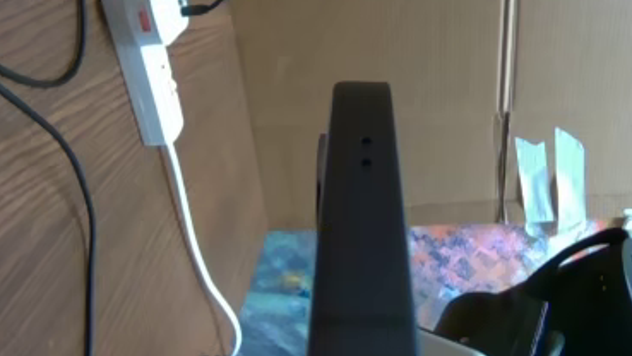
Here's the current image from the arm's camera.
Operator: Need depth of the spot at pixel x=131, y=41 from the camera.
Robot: 51.6cm
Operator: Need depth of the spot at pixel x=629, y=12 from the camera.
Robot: 82.7cm
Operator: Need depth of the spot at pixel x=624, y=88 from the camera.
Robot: 87.8cm
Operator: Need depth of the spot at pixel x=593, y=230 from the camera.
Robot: 100.1cm
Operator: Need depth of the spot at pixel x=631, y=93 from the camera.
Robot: 88.0cm
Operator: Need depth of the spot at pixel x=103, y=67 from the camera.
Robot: 50.0cm
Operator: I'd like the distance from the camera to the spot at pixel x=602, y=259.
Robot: 22.5cm
